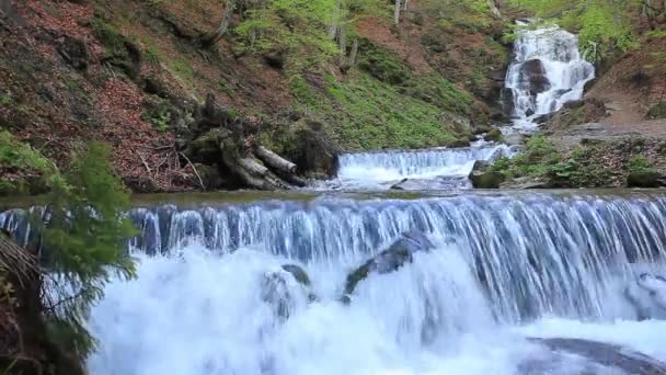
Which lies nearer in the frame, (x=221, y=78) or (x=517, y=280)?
(x=517, y=280)

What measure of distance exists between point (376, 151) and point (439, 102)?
34.4 feet

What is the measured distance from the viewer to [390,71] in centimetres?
2712

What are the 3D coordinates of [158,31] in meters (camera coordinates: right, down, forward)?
(-5.05, -4.51, 16.09)

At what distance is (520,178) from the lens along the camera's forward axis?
12305 millimetres

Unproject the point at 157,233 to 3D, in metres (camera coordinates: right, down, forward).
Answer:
(-2.17, 0.56, 6.86)

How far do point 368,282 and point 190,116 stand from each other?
6.41m

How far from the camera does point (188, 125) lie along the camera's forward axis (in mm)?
11188

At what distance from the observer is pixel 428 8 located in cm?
3712

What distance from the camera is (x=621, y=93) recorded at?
22984 mm

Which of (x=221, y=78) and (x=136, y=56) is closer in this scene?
(x=136, y=56)

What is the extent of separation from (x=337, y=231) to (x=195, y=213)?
1.87 m

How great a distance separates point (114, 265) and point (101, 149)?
78cm

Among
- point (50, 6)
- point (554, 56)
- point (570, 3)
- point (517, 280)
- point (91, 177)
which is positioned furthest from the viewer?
point (554, 56)

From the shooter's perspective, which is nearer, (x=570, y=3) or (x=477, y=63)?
(x=570, y=3)

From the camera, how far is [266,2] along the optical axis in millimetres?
18078

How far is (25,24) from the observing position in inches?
414

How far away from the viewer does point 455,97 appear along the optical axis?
91.8ft

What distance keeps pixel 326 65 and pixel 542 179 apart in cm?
1369

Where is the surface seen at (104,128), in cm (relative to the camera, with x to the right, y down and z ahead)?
(-405, -104, 988)

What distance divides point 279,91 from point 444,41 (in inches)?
708

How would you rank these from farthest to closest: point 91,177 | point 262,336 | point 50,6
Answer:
point 50,6 > point 262,336 > point 91,177

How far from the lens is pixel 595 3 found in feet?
74.0
